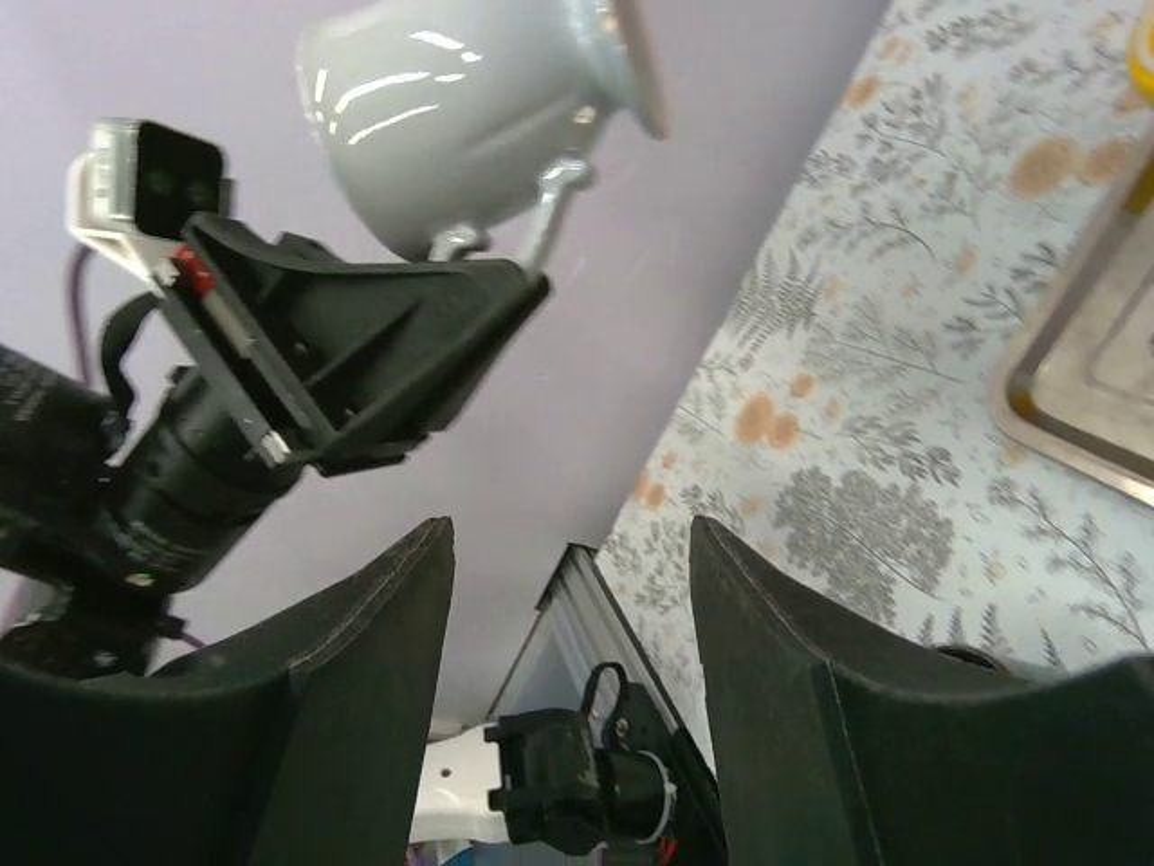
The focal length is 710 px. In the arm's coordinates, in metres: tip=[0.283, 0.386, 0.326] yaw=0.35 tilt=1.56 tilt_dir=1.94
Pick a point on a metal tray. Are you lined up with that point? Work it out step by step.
Metal tray: pixel (1075, 374)
Spot straight below the gripper: right of the picture
Gap right in the picture ~ 0.017 m, after correcting for the viewing angle (in raw pixels, the point is left of the landing spot)
Gap up in the picture ~ 0.186 m
Picture right, in the arm's axes = (cos(yaw), sin(yaw)) = (cos(0.35), sin(0.35)) = (0.939, 0.343)
Picture up, in the arm's axes = (-sin(yaw), cos(yaw)) = (-0.343, 0.939)
Move = gap right * picture right + gap up * picture up = 0.017 * (0.939, 0.343) + 0.186 * (-0.343, 0.939) = (-0.048, 0.180) m
Goal = tip + move = (0.283, 0.386) + (-0.048, 0.180) = (0.235, 0.566) m
Length of the move = sqrt((-0.048)**2 + 0.180**2) = 0.186 m
Lined up (within 0.02 m)? 0.186 >= 0.02, so no
